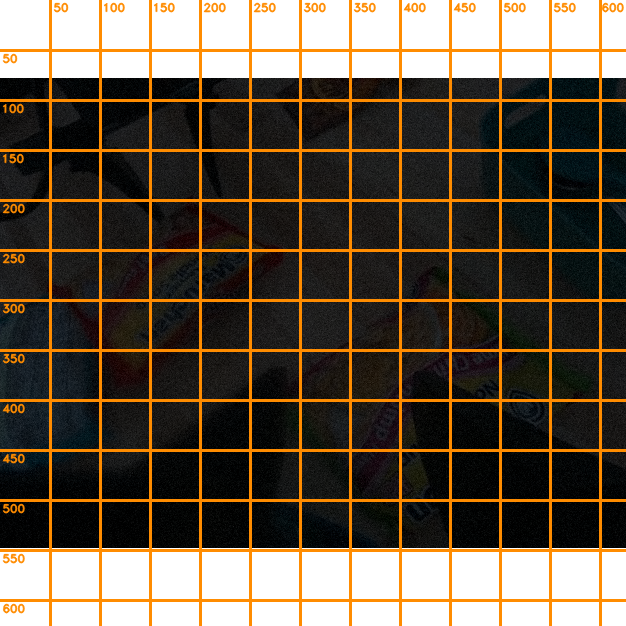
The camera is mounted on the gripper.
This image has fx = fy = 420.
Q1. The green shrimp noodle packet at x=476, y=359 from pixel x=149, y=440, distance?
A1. 228 millimeters.

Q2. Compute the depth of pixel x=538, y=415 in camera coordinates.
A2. 225 millimeters.

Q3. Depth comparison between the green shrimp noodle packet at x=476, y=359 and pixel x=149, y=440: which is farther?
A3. Pixel x=149, y=440.

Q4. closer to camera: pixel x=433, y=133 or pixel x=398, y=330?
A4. Pixel x=398, y=330.

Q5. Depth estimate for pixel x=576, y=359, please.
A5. 263 millimeters.

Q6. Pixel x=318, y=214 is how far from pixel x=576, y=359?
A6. 213 millimeters.

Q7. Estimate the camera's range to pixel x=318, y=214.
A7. 351 millimeters.

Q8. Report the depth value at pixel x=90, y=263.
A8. 385 millimeters.

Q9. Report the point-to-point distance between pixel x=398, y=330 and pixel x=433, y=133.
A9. 203 millimeters.

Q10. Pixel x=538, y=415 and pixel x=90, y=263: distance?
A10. 375 millimeters.

